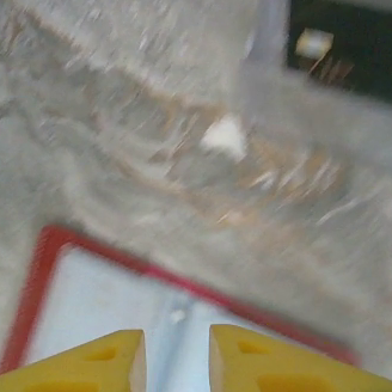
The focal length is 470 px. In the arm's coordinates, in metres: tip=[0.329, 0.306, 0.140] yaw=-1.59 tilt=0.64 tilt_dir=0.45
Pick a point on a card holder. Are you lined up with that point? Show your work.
Card holder: pixel (89, 298)
Where the gripper would land if it went straight down: (265, 282)
Offset right in the image ≈ -0.086 m
Offset up in the image ≈ -0.009 m
Image right, in the arm's axes = (cos(yaw), sin(yaw)) = (cos(-1.59), sin(-1.59)) = (-0.019, -1.000)
Image up, in the arm's axes = (-sin(yaw), cos(yaw)) = (1.000, -0.019)
Move = offset right * image right + offset up * image up = -0.086 * (-0.019, -1.000) + (-0.009) * (1.000, -0.019) = (-0.007, 0.086) m
Goal = tip + move = (0.329, 0.306) + (-0.007, 0.086) = (0.322, 0.392) m
Distance to move = sqrt((-0.007)^2 + 0.086^2) = 0.086 m
Lined up (within 0.02 m)? 0.086 >= 0.02, so no
